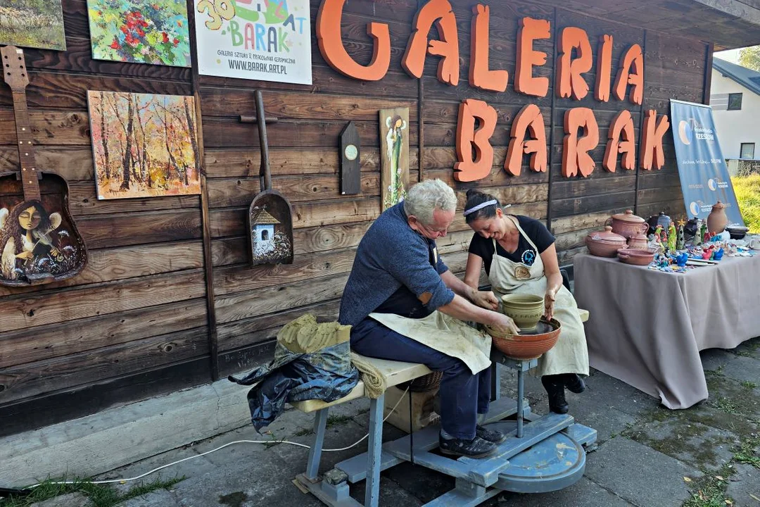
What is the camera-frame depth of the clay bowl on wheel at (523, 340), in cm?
276.4
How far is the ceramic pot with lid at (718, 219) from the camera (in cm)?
545.3
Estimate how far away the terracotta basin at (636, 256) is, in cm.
413.3
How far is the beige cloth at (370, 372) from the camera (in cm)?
254.9
